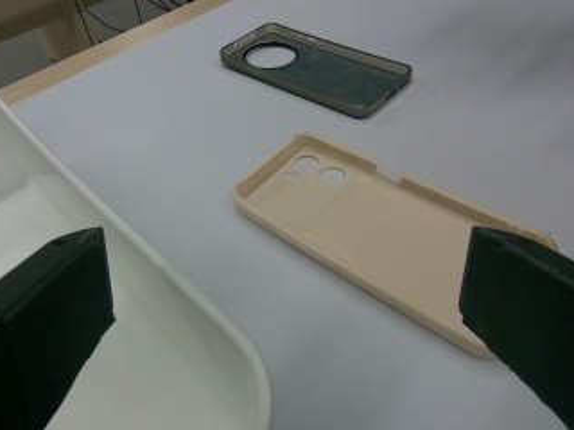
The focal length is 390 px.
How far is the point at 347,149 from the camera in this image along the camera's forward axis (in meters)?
0.271

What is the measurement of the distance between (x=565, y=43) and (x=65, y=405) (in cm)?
47.5

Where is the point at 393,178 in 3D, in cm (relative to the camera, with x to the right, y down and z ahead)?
(6.9, -2.4, 25.9)

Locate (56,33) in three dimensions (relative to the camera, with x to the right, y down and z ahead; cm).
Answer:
(-104.6, -82.9, 167.5)

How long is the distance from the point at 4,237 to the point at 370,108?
10.77 inches

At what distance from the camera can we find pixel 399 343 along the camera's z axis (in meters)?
0.186

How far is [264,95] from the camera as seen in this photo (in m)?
0.337

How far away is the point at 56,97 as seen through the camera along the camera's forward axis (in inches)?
13.94

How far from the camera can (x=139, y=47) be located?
16.50 inches

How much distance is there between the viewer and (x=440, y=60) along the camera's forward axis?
1.200 ft

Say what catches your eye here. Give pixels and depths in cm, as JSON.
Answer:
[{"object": "long white bin", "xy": [9, 235], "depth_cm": 23.4}, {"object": "grey translucent phone case", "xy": [318, 68], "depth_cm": 35.7}, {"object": "beige phone case", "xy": [384, 226], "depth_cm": 23.2}]

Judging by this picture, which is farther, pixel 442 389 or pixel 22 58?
pixel 22 58

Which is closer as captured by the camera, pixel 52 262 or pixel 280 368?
pixel 52 262

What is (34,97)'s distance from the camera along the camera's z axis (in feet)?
1.169

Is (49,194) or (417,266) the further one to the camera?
(49,194)

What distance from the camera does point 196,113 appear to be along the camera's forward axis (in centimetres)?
32.3

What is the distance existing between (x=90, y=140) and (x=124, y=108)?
4.8 centimetres

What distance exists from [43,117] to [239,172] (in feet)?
0.664
